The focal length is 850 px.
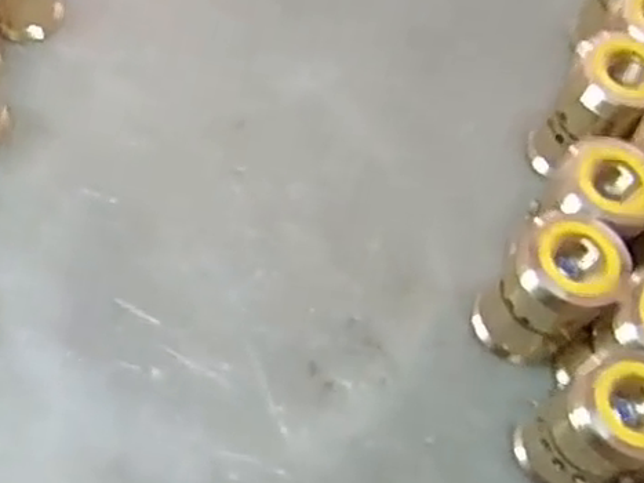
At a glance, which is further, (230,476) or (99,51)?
(99,51)

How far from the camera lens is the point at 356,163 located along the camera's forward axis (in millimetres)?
439

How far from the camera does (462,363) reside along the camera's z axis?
39.7 cm

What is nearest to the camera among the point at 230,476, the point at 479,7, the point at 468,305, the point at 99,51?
the point at 230,476

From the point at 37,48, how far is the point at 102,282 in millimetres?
146

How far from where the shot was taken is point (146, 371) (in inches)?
14.64

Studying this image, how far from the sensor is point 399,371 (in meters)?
0.391

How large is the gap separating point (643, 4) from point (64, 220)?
292 millimetres

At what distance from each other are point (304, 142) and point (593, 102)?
13.8 centimetres

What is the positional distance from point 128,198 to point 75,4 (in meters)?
0.133

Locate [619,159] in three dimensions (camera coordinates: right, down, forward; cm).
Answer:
(12.2, -3.4, 36.8)

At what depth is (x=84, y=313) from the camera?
14.97 inches

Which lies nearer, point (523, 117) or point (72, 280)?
point (72, 280)

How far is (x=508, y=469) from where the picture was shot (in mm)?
377

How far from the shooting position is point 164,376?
372mm

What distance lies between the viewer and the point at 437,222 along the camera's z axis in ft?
1.394

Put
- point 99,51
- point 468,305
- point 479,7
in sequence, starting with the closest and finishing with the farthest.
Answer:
point 468,305 → point 99,51 → point 479,7

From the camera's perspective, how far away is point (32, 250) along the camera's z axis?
1.277ft

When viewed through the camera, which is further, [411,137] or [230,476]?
[411,137]

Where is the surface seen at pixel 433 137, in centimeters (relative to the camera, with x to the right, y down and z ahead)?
(5.7, -5.4, 45.2)

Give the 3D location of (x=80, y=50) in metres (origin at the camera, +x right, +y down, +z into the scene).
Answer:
(-0.130, -0.103, 0.449)

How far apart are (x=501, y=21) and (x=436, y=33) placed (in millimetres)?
37

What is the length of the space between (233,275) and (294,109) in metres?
0.101
